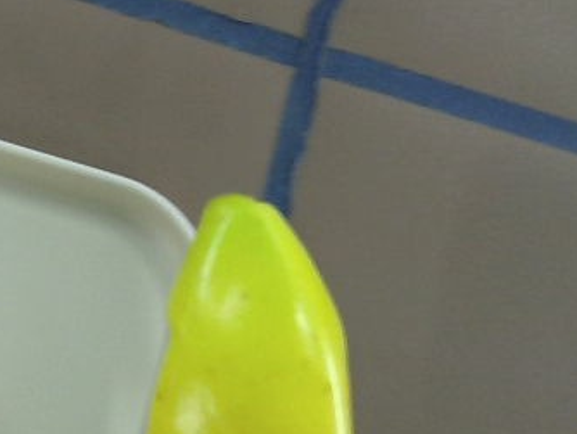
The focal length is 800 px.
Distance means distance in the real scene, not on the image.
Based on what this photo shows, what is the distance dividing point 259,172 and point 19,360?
0.089 meters

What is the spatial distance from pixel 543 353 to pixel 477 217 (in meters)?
0.045

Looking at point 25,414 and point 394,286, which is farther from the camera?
point 394,286

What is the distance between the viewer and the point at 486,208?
0.841 ft

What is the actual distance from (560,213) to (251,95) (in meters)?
0.102

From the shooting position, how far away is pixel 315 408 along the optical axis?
0.455ft

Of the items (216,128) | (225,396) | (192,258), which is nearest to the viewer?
(225,396)

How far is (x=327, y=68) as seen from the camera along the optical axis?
250mm

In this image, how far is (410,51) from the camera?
256 mm

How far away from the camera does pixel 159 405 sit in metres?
0.148

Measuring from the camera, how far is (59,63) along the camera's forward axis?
23.2cm

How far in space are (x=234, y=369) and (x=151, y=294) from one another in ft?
0.298

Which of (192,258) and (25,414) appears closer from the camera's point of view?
(192,258)

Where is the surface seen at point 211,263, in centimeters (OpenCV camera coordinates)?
(-1.5, 0.9, 15.6)

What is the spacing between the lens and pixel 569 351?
258 mm

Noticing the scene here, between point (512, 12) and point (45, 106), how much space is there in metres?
0.149

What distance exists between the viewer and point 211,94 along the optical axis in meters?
0.241

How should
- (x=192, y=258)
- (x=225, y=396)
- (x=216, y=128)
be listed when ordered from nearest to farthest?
1. (x=225, y=396)
2. (x=192, y=258)
3. (x=216, y=128)

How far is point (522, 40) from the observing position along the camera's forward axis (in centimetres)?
26.4

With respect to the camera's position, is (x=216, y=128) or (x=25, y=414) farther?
(x=216, y=128)

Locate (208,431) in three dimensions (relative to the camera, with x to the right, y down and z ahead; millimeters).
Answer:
(-14, 37, 137)

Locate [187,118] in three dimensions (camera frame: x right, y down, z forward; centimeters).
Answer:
(-3.0, -3.0, 23.9)

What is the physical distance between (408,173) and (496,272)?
4.0 centimetres
